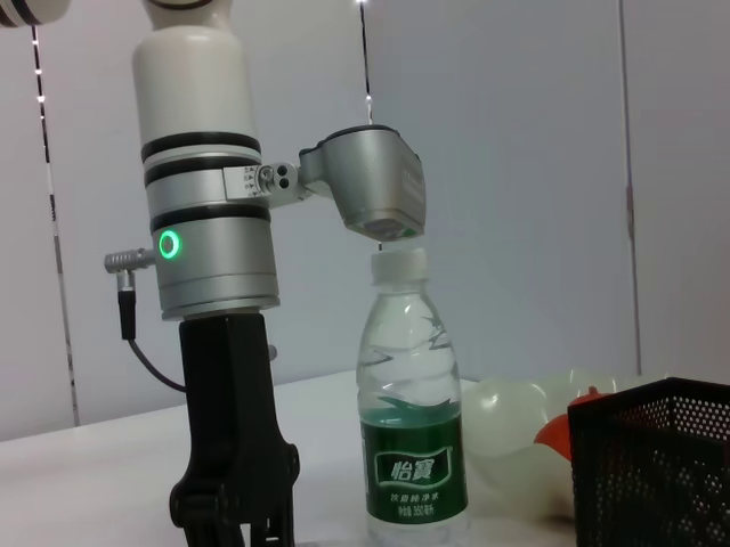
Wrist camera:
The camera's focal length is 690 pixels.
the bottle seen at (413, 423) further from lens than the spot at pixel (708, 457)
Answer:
yes
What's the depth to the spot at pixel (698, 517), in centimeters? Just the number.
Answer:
24.5
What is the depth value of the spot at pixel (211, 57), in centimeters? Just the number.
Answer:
32.4
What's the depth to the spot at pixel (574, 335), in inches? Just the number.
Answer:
27.5
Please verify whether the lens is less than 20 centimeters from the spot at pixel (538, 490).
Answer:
no
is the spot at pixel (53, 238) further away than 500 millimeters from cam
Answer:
yes
